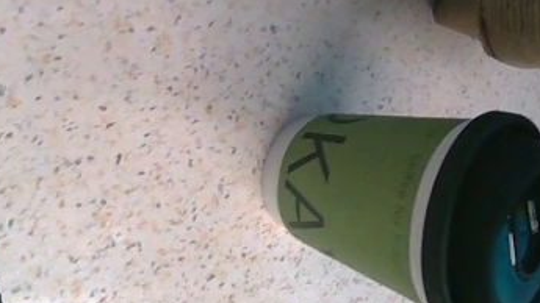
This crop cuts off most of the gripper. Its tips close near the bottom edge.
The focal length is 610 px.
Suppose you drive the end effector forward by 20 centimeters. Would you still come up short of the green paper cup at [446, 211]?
No
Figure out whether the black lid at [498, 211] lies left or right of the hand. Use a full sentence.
To reach the black lid at [498, 211], the hand has to go right.
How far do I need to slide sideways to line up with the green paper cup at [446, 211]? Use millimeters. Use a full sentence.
The TCP must translate sideways to align with the green paper cup at [446, 211], by 54 millimeters to the right.
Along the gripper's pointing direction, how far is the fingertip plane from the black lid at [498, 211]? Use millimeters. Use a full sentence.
Along the tool axis, the black lid at [498, 211] sits beyond the tool tip by 99 millimeters.
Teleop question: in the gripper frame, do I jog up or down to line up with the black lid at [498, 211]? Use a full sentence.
For pointing at the black lid at [498, 211], the required vertical shift in the gripper frame is down.
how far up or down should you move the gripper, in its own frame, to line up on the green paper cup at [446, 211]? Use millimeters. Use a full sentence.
The up/down move of the end effector in its own frame that lines it up with the green paper cup at [446, 211] is 66 millimeters down.
